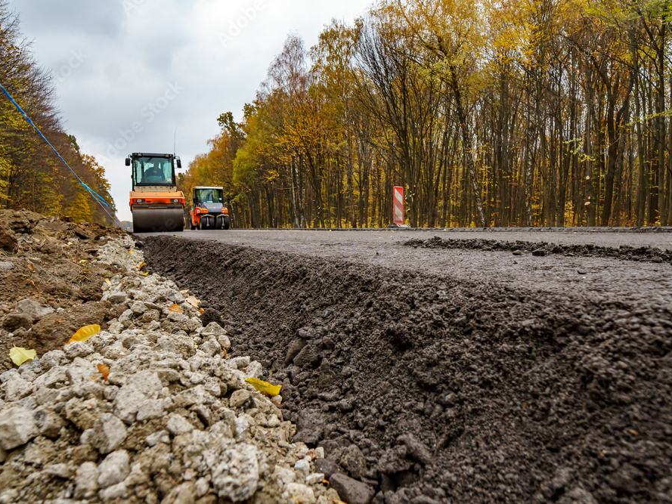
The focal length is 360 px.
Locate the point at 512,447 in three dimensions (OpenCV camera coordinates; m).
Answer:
(0.60, 0.67, 1.24)

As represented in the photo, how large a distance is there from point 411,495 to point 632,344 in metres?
0.93

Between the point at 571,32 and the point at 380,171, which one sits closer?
the point at 571,32

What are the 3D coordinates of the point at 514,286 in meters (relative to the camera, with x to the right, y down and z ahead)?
(0.95, 0.18, 1.94)

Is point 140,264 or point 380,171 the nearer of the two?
point 140,264

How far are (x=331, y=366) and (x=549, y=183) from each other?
53.7 feet

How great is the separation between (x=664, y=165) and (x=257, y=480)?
16645 mm

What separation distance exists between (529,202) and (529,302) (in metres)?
18.1

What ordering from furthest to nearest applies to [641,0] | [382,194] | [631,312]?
1. [382,194]
2. [641,0]
3. [631,312]

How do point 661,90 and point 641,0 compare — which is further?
point 661,90

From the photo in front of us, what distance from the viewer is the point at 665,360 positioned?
111cm

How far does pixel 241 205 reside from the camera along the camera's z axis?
148 feet

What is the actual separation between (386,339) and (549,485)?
98 cm

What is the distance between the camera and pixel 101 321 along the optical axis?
2720mm

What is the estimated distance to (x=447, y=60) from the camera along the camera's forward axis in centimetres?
1375

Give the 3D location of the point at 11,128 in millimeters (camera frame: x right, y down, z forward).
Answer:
(-14990, -5704, 16955)

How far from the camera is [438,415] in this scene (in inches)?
58.6

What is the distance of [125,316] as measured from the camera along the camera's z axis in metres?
2.82

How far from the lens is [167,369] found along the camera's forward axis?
1.85m

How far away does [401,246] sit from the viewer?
4.98 m

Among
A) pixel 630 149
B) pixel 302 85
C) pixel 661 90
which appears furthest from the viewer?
pixel 302 85

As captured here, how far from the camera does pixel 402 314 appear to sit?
2.03 meters

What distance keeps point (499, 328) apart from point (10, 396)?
2.32m
